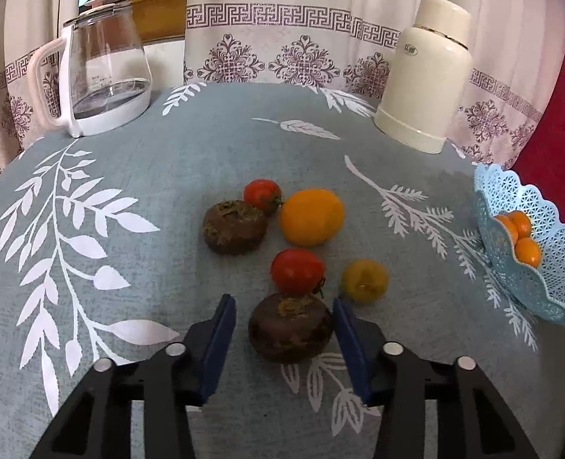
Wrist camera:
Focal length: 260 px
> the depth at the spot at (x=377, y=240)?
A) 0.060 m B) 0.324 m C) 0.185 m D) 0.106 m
C) 0.185 m
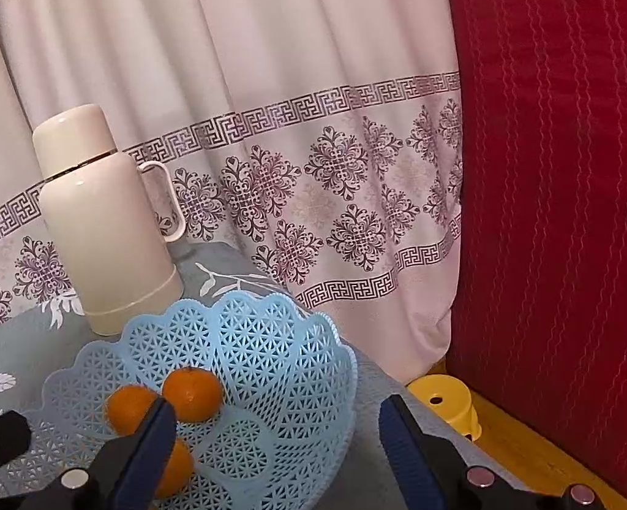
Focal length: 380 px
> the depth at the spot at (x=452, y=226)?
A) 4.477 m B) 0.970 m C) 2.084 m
B) 0.970 m
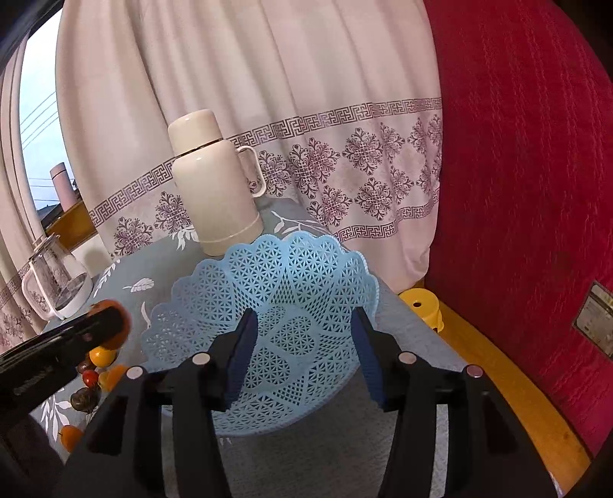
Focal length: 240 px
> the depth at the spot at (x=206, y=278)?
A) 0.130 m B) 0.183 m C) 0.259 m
C) 0.259 m
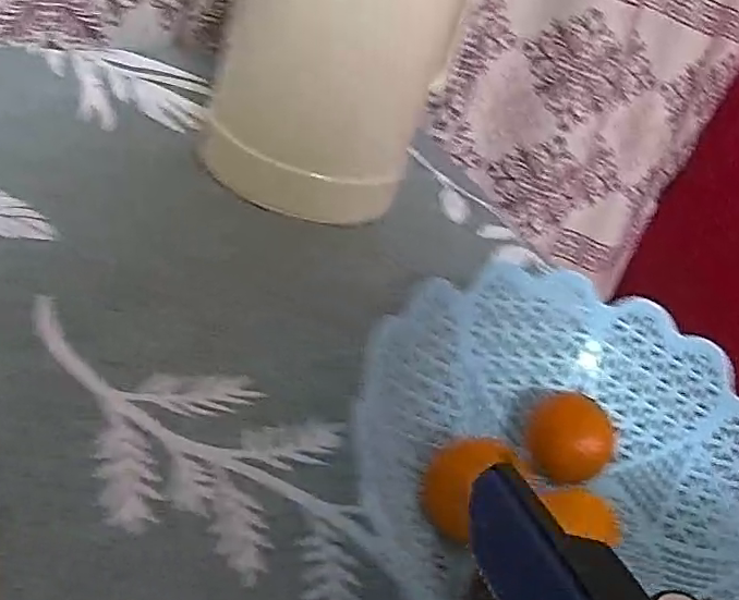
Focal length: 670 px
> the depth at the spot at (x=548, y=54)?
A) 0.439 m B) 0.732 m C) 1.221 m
B) 0.732 m
